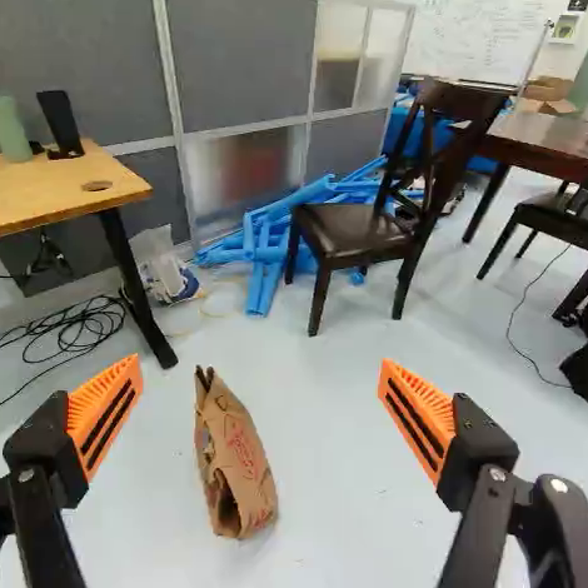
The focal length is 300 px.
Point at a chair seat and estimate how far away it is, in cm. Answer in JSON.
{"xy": [345, 230], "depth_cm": 118.3}
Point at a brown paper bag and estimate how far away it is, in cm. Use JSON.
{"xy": [232, 459], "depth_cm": 68.9}
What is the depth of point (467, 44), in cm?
284.4
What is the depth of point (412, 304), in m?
1.497
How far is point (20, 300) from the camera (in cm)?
131.5
